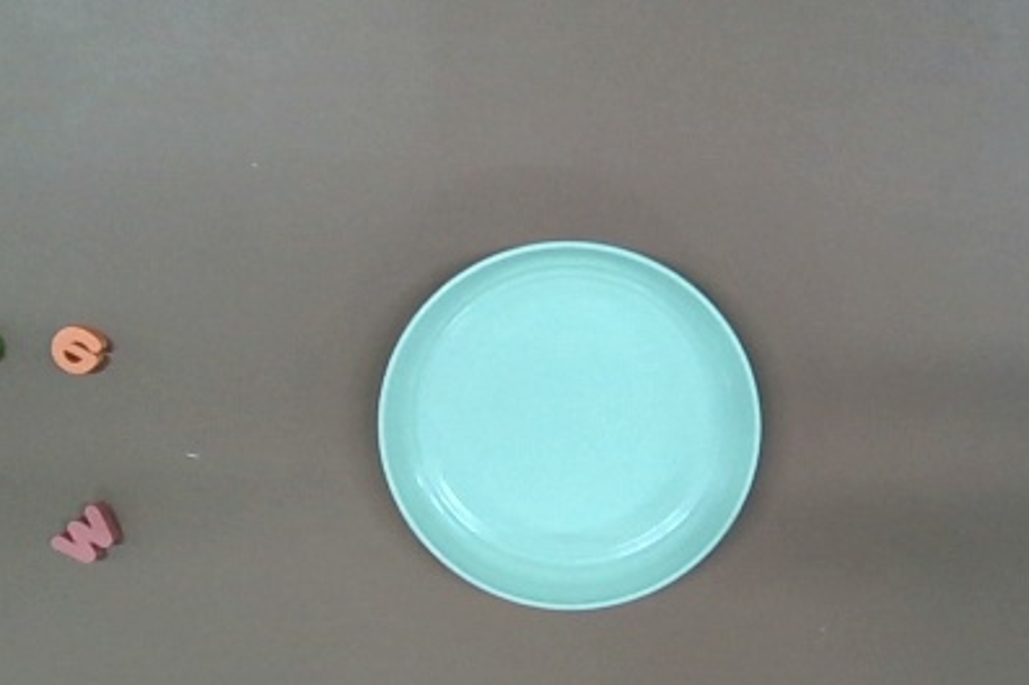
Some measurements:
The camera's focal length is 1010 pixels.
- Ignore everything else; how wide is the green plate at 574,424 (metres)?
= 0.200
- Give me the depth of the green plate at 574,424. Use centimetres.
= 54.0
